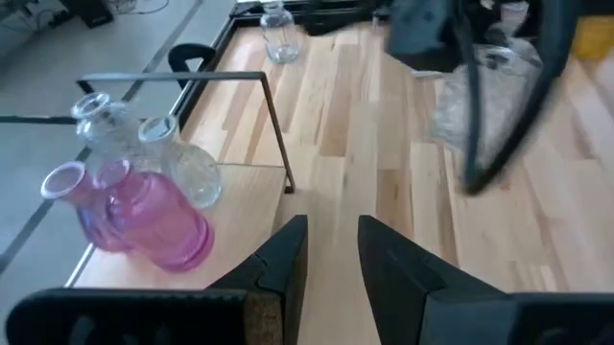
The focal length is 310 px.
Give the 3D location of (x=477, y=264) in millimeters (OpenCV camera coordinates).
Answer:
(177, 94, 324)

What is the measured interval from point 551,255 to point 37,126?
2740 millimetres

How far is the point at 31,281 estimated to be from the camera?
1.35m

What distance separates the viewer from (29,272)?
1379 mm

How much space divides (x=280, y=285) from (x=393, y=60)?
1.869ft

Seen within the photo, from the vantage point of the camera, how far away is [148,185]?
0.834ft

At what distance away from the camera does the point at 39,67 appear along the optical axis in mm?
2569

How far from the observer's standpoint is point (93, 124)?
28.2 centimetres

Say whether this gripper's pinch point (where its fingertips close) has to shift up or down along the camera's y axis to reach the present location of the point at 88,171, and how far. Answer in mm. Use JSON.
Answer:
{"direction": "up", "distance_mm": 23}

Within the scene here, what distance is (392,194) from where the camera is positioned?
39.1 cm

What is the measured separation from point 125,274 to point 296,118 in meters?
0.32

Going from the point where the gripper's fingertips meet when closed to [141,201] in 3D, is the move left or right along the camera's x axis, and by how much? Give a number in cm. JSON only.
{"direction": "left", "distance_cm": 14.6}

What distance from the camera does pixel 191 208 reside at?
300 mm

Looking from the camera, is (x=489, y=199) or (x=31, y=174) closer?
(x=489, y=199)

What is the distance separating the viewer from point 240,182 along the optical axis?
0.38 metres

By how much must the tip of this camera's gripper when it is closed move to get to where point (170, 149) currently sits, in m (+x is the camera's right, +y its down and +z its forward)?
(-0.142, -0.043, 0.187)

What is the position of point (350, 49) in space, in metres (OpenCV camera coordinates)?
(0.081, -0.243, 0.597)

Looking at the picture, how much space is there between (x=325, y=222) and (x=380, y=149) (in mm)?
135

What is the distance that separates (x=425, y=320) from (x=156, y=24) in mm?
3388

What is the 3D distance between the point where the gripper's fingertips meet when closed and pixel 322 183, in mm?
305

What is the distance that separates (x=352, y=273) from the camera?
0.34 metres

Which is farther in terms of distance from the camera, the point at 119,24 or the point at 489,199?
the point at 119,24

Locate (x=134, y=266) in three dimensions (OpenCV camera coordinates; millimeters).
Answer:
(-184, 97, 327)

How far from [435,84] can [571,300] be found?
1.723ft

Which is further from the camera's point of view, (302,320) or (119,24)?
(119,24)

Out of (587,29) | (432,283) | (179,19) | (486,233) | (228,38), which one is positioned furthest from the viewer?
(179,19)

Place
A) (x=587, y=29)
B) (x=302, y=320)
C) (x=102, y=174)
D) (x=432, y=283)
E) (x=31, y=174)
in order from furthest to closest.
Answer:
1. (x=31, y=174)
2. (x=587, y=29)
3. (x=302, y=320)
4. (x=102, y=174)
5. (x=432, y=283)
